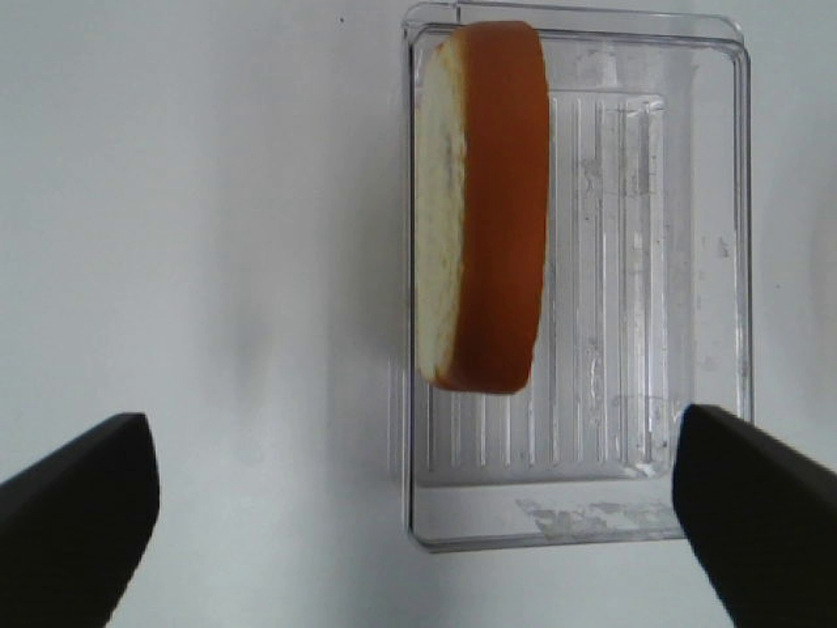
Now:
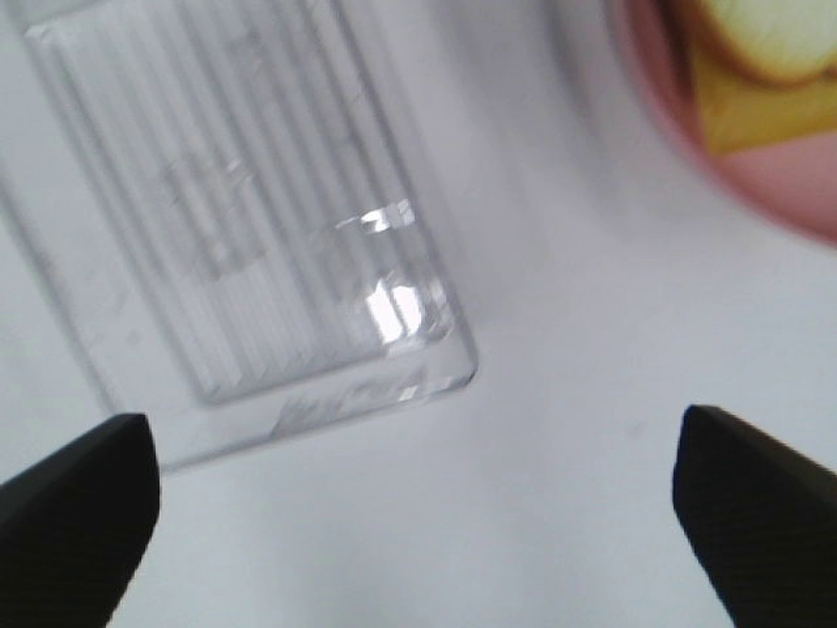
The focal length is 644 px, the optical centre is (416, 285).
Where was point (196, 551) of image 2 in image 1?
out of view
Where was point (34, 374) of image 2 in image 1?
[254, 401]
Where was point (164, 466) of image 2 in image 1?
[344, 532]
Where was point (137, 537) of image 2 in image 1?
on the gripper
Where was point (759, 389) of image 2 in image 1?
out of view
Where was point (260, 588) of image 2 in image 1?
out of view
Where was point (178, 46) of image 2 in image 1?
hidden
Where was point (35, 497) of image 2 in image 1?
on the gripper
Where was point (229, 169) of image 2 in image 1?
hidden
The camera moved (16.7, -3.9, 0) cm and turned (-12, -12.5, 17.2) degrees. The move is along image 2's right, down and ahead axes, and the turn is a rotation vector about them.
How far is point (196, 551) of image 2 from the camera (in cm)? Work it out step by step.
Same point in image 1: out of view, so can't triangulate
Depth: about 29.8 cm
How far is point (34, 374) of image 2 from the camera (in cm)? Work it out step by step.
Same point in image 1: (254, 401)
Lens distortion: small
Corrected for the turn = (254, 401) rotated by (12, 12.5, -17.2) degrees = (418, 285)
Disparity in x = 418 - 34 = 384 px
Pixels from centre = 418 - 416 = 2 px
Depth = (focal length * move right - pixels from centre * move ahead) / disparity = (644 * 16.7 - 2 * 0) / 384 = (10754.8 - 0) / 384 = 10754.8 / 384 = 28.0 cm
